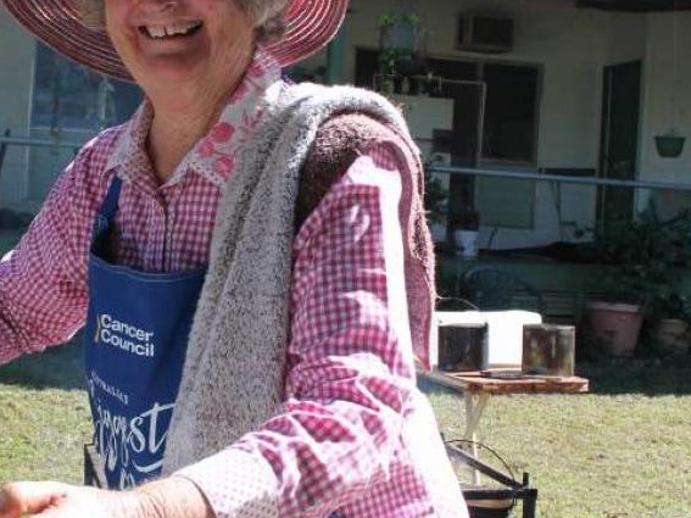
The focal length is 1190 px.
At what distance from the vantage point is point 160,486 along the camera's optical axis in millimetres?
1075

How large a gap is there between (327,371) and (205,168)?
43cm

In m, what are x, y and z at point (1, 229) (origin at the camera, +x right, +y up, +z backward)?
(-3.01, 0.25, -10.24)

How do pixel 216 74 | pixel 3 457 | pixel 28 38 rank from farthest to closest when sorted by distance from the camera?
pixel 28 38 > pixel 3 457 > pixel 216 74

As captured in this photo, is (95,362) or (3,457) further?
(3,457)

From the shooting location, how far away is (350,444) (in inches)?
46.2

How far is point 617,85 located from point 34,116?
6.29 meters

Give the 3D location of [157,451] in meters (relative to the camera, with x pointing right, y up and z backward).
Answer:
(-0.24, -0.25, -1.54)

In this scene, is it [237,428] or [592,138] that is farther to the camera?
[592,138]

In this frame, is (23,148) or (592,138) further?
(592,138)

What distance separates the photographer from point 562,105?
13212mm

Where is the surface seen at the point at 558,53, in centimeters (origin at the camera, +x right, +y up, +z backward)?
(232, 225, -1313)

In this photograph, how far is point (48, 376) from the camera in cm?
779

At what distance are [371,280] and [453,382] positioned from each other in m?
3.52

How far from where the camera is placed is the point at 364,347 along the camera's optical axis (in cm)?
125

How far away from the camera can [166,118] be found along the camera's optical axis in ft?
5.45

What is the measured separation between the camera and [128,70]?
1.84 meters

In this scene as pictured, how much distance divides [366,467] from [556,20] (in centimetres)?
1239

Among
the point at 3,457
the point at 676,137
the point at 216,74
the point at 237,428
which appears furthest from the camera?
the point at 676,137

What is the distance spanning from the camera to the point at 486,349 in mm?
4943

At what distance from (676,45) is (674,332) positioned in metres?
3.90

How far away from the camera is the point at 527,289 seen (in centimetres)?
1030

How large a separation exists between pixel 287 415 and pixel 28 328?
873mm
